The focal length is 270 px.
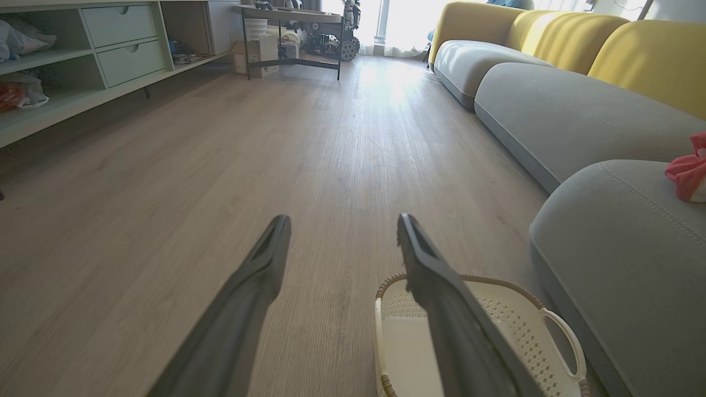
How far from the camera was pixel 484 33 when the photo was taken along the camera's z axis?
2546mm

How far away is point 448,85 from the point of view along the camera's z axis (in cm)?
219.9

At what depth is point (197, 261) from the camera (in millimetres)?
668

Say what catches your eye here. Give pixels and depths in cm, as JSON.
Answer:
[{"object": "basket", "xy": [524, 331], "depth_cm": 47.7}]

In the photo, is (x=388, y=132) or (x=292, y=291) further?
(x=388, y=132)

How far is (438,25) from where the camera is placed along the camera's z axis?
2660 millimetres

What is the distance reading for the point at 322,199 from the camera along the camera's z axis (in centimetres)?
91.4

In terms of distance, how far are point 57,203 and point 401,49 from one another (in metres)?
3.788

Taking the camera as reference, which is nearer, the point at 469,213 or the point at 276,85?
the point at 469,213

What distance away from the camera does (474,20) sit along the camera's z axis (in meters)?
2.519

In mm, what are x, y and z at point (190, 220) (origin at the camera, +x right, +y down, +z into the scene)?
(-471, 89, 786)

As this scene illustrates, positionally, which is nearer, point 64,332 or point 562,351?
point 562,351

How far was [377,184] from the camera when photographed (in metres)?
1.021

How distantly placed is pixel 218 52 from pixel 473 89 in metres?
1.825

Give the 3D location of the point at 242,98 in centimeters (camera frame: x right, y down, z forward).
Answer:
(-70.0, -60.3, 174.7)

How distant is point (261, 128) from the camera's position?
4.496 ft

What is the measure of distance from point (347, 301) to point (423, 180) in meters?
0.619

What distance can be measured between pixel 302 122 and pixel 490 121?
103.6cm
